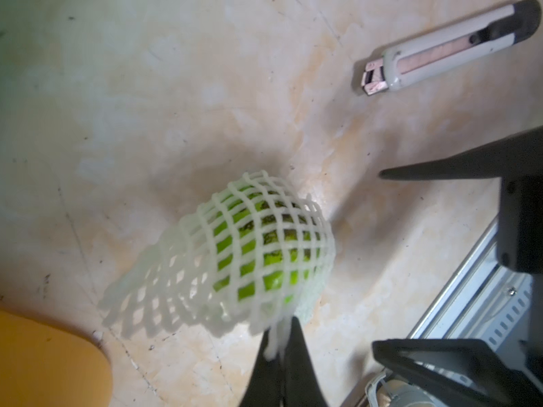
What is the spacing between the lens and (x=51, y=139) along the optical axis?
0.134 m

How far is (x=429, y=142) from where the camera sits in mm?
188

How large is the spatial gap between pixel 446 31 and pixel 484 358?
20.6cm

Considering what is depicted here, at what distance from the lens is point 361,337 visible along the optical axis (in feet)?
0.716

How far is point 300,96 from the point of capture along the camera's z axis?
15.7cm

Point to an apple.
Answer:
(231, 243)

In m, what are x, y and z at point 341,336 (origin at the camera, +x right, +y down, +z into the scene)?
(0.066, 0.117, 0.212)

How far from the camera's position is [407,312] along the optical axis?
0.225 meters

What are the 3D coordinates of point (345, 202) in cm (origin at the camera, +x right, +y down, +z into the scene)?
(6.1, 0.0, 18.3)

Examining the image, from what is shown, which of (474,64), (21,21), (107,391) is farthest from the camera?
(474,64)

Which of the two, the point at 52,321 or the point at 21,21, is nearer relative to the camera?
the point at 21,21

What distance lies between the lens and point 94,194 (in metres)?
0.144

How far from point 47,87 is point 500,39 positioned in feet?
0.995

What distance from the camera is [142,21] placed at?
0.130 meters

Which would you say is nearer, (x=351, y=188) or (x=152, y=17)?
(x=152, y=17)

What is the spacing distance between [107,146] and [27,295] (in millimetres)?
101

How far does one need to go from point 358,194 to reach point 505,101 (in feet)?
0.530

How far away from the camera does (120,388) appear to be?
176 mm
